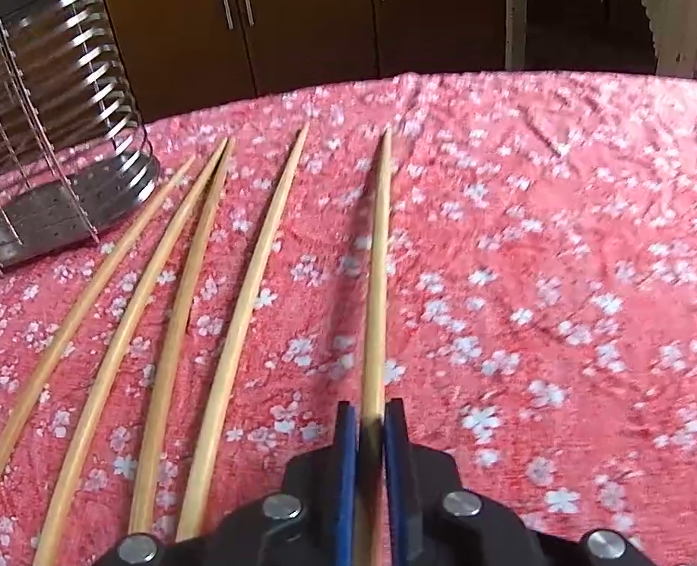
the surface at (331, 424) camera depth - 15 cm
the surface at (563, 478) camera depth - 12 cm
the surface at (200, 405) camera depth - 16 cm
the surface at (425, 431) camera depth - 14 cm
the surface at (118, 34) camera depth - 110 cm
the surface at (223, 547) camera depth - 7 cm
